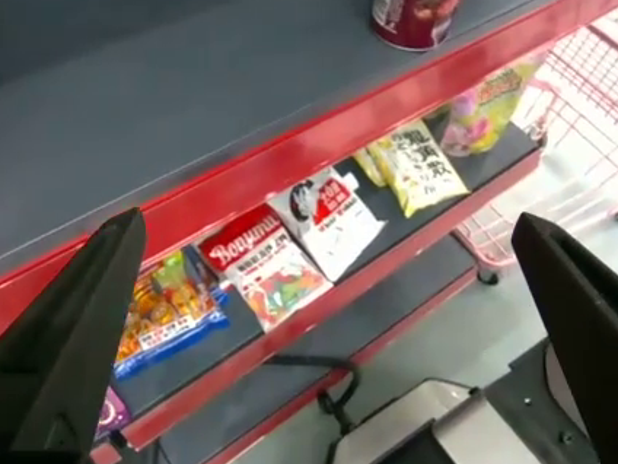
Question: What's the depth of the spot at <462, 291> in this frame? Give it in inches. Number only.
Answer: 52.9

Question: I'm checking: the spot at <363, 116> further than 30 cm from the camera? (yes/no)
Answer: yes

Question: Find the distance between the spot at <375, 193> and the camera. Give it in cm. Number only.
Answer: 82.9

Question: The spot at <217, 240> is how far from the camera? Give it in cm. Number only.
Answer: 71.0

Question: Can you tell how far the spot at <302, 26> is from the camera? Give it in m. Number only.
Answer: 0.396

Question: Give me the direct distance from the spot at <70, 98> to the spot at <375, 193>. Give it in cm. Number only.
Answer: 56.9

